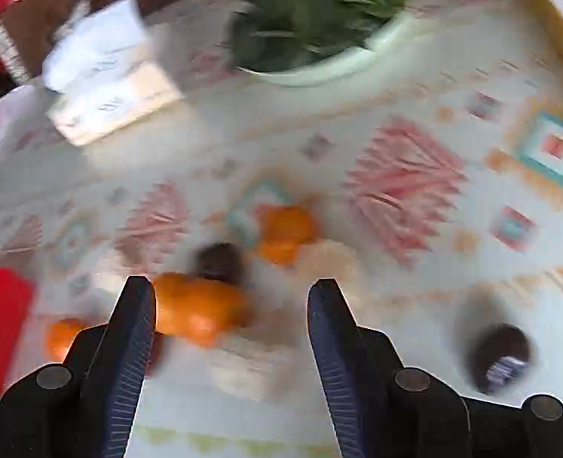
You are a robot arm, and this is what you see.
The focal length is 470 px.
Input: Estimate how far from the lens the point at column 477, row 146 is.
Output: 24.2 cm
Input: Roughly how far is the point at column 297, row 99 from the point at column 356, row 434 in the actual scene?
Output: 29.8 cm
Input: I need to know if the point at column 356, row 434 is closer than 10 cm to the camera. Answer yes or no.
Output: yes
